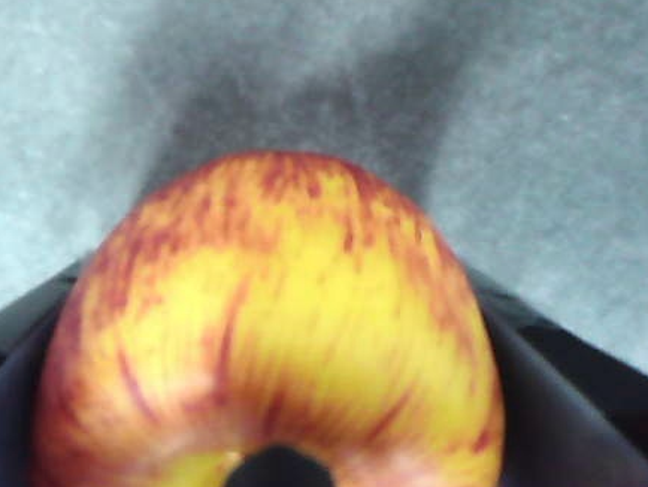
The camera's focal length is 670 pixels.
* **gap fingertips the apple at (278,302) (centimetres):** 5.6
